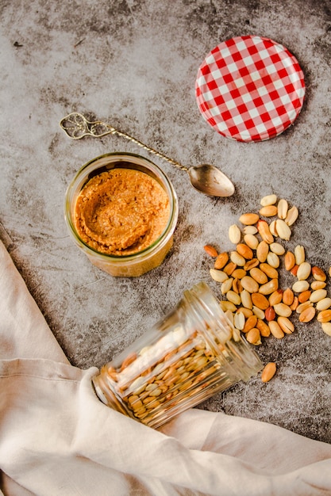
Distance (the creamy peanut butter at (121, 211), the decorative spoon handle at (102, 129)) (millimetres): 86
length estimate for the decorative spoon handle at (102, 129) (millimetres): 97
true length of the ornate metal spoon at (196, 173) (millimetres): 132
